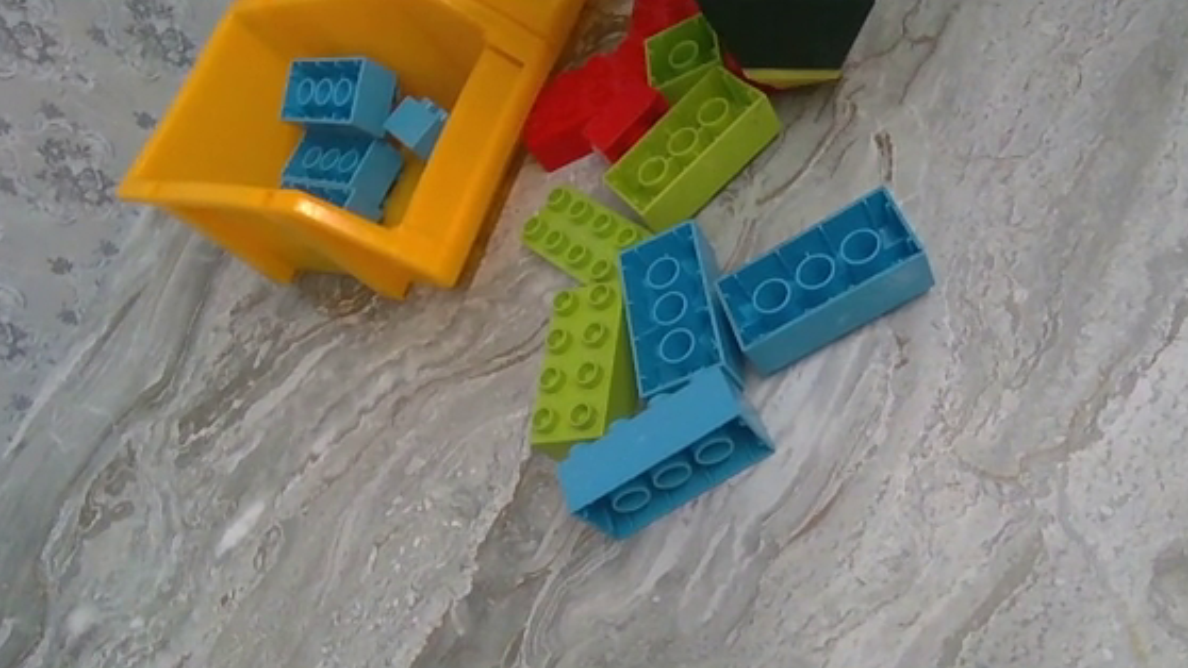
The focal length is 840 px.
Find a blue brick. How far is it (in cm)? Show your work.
Pixel: (328, 92)
Opposite edges: (334, 127), (345, 57)
Span in pixels = sqrt((345 - 334)**2 + (127 - 57)**2) = 71 px
Physical span ~ 3.3 cm
Depth = focal length * physical span / span in pixels = 840 * 3.3 / 71 = 39.0 cm
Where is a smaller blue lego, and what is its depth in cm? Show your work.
Pixel: (414, 124)
Opposite edges: (402, 146), (432, 102)
Span in pixels = sqrt((432 - 402)**2 + (146 - 102)**2) = 53 px
Physical span ~ 2.5 cm
Depth = focal length * physical span / span in pixels = 840 * 2.5 / 53 = 39.6 cm
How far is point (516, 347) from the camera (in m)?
0.347
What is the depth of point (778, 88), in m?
0.336
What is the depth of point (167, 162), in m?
0.395
